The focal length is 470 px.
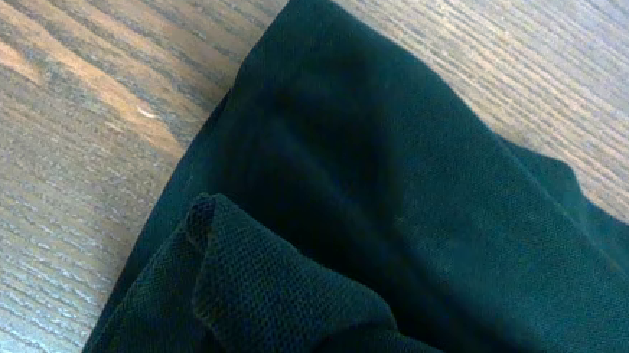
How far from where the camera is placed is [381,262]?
0.554 feet

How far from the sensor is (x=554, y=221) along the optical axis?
7.20 inches

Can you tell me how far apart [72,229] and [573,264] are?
17.9 centimetres

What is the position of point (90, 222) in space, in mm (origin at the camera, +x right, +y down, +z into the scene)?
(-74, 15, 149)

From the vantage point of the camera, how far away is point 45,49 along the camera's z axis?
0.157 meters

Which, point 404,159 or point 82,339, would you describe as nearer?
point 82,339

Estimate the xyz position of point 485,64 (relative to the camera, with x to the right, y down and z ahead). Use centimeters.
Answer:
(8.1, -5.4, 23.1)

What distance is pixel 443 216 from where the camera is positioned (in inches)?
6.84

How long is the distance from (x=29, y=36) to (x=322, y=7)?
0.356 ft

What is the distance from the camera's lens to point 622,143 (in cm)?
25.1

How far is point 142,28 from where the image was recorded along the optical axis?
0.172m

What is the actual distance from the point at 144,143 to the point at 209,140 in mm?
23

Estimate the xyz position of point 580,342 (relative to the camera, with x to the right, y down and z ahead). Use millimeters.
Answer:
(97, 61, 182)

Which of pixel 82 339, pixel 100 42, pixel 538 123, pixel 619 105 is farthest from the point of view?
pixel 619 105

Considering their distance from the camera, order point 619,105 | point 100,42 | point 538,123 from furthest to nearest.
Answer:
point 619,105
point 538,123
point 100,42

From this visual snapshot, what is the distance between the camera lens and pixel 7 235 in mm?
139

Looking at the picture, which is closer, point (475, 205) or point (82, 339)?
point (82, 339)

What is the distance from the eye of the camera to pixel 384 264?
0.169 metres

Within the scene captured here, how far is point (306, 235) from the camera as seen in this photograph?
167 mm

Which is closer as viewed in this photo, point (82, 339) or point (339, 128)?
point (82, 339)

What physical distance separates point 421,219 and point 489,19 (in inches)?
4.95

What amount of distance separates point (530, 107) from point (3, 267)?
0.230m

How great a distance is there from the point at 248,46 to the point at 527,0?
158 mm
